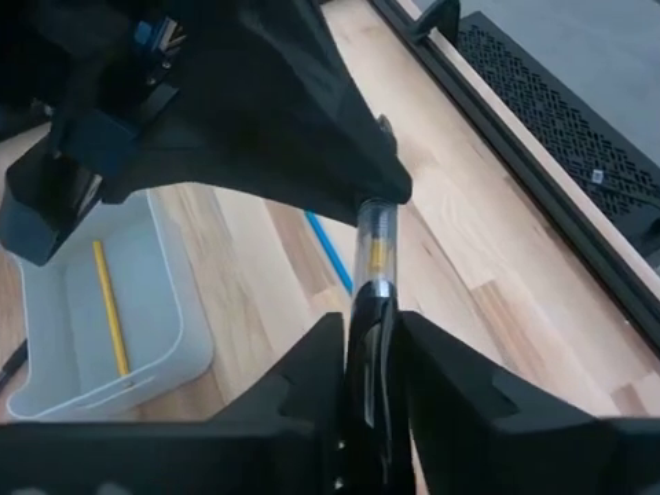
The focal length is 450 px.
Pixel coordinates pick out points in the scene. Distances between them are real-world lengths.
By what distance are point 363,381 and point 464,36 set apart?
0.98 meters

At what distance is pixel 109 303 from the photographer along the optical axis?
1.366ft

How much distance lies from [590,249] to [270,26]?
361 mm

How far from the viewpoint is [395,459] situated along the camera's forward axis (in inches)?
3.24

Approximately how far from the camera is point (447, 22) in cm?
51.6

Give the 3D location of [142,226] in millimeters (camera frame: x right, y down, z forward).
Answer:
(-193, -22, 455)

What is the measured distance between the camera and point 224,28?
93 mm

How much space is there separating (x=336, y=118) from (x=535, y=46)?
186.3 centimetres

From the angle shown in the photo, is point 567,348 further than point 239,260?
No

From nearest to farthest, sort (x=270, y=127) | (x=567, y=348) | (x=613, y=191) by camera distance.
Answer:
(x=270, y=127), (x=567, y=348), (x=613, y=191)

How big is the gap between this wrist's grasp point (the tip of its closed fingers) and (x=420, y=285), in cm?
28.9

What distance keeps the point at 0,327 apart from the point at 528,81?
0.89 metres

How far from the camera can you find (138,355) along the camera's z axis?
39.4cm

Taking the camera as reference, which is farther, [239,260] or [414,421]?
[239,260]

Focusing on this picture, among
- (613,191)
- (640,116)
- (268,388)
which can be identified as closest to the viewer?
(268,388)

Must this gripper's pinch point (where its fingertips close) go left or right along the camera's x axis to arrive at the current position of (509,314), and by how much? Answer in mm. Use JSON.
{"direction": "right", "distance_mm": 138}

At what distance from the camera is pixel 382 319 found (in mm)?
98

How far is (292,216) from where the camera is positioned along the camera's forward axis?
44.1 cm

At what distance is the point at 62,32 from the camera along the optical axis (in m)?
0.09

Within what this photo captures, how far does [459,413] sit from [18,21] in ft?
0.37

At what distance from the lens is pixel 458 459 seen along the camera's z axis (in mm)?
66

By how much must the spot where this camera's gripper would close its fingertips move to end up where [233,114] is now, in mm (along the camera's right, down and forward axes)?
(-35, -53, 6)

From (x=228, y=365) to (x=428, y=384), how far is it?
1.084 ft

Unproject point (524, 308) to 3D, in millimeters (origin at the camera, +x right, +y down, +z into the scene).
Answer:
(161, 51, 367)

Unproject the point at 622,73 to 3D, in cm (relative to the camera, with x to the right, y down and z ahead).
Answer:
(101.4, -60.4, 153.6)

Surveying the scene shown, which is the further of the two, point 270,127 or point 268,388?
point 270,127

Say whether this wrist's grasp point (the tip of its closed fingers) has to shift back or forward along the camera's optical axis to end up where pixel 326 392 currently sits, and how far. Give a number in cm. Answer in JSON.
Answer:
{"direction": "back", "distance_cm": 4.4}
